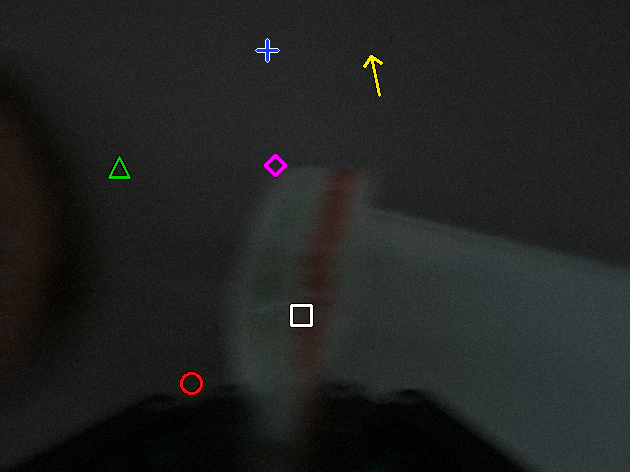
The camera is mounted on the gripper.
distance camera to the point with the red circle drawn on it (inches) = 11.3
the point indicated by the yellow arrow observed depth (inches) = 10.1
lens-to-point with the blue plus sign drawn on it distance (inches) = 10.2
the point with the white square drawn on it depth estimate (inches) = 4.9
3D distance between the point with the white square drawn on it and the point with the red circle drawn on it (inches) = 7.9
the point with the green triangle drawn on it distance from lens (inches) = 10.6
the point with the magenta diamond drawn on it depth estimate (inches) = 10.5
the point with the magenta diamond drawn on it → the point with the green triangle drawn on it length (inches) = 4.3
